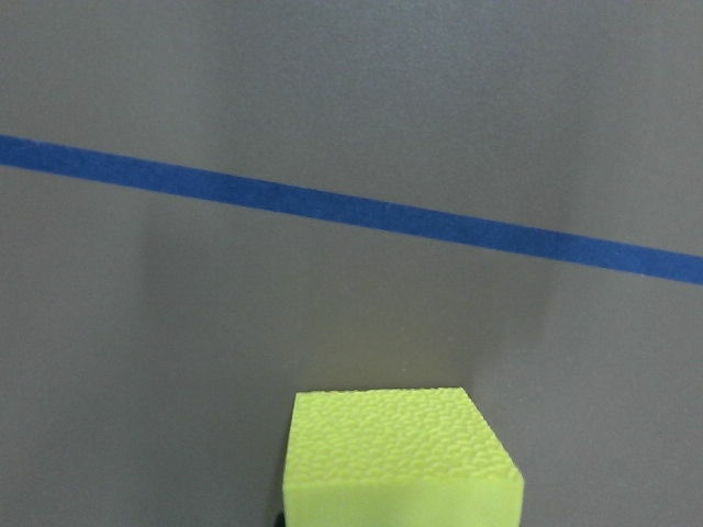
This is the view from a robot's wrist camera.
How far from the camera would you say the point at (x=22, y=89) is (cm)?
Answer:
That's 16.7 cm.
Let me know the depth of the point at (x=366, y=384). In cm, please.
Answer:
It's roughly 18.5 cm from the lens.
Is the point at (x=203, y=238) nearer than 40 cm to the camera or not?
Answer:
Yes
